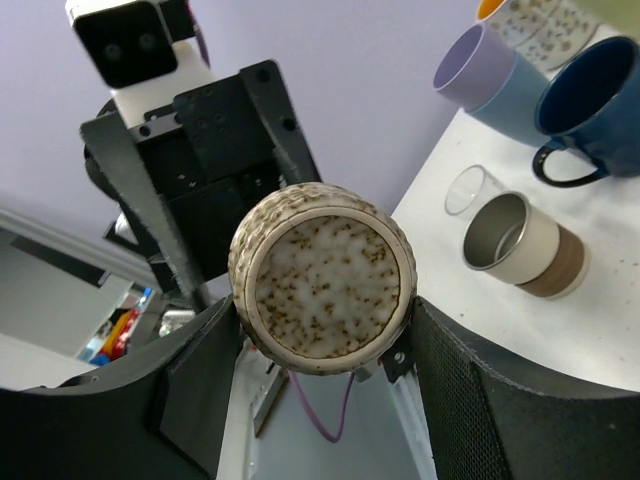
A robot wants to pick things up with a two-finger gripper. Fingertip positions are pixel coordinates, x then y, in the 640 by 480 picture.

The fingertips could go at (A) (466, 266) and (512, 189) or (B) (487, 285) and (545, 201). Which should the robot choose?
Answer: B

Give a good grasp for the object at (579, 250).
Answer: [[487, 285], [546, 201]]

